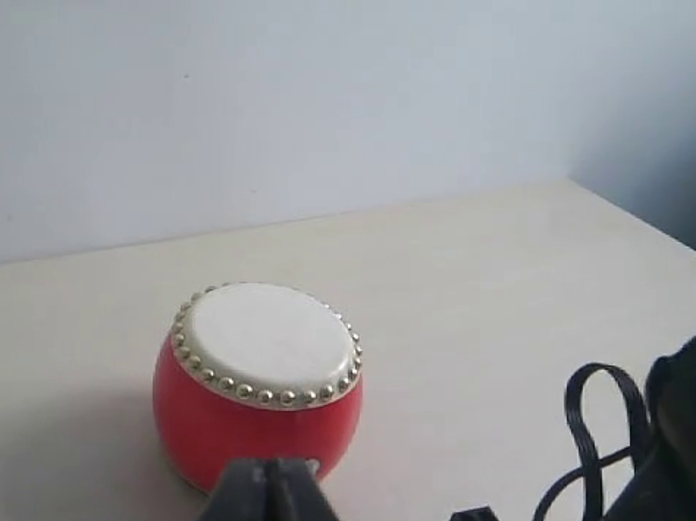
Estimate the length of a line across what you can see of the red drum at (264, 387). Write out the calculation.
Physical span ~ 12.8 cm
Edges: (153, 387), (360, 387)
Apparent span = 360 - 153 = 207 px
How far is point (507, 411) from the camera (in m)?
0.591
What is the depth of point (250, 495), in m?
0.100
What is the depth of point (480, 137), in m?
0.880
